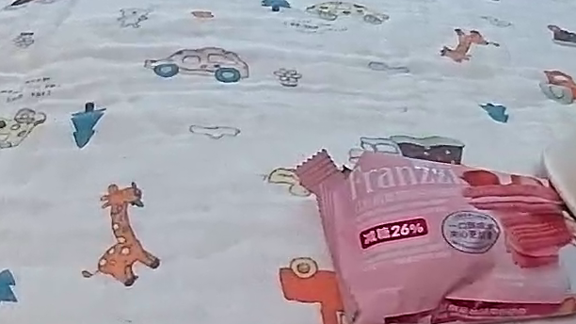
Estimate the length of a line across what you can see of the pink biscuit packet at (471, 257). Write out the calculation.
Real size ≈ 5.6 cm
Opposite edges: (468, 167), (474, 322)
Size in the image = √((474 - 468)² + (322 - 167)²) = 155 px
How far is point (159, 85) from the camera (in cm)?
27.5
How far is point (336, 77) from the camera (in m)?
0.297
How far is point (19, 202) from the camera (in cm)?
21.7
